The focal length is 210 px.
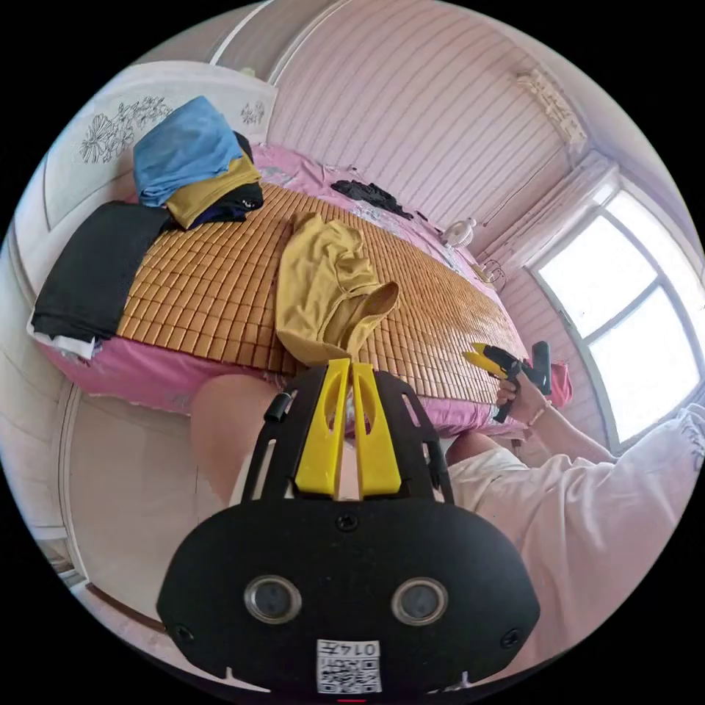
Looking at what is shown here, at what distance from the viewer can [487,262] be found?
93.40 inches

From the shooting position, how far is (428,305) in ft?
2.698

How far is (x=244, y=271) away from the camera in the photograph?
0.450 meters

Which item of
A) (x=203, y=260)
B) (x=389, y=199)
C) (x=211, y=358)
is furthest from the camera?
(x=389, y=199)

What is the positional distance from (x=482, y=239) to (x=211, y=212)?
10.343 ft

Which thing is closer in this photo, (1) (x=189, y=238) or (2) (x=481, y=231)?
(1) (x=189, y=238)

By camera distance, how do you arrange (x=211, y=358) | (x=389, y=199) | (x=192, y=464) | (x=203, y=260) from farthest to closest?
(x=389, y=199), (x=192, y=464), (x=203, y=260), (x=211, y=358)

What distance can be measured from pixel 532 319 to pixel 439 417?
2.359 m

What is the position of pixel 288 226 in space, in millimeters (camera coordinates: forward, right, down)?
(632, -241, -481)

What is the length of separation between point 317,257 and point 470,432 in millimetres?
850

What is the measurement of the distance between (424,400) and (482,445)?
0.347 m

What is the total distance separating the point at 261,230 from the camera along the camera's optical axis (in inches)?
22.01

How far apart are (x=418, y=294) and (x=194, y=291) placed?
79.6 centimetres

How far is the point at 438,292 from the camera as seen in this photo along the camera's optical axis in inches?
37.25

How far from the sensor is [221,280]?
0.406 metres

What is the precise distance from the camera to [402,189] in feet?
6.054

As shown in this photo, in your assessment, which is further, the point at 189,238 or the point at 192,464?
the point at 192,464

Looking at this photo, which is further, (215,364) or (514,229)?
(514,229)

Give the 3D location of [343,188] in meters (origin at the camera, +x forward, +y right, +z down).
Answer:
(1.105, -0.081, -1.152)

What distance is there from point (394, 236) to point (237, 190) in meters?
0.894

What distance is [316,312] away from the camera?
0.493 metres

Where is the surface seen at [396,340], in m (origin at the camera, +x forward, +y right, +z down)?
(0.590, 0.118, -0.058)

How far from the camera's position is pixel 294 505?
50 millimetres
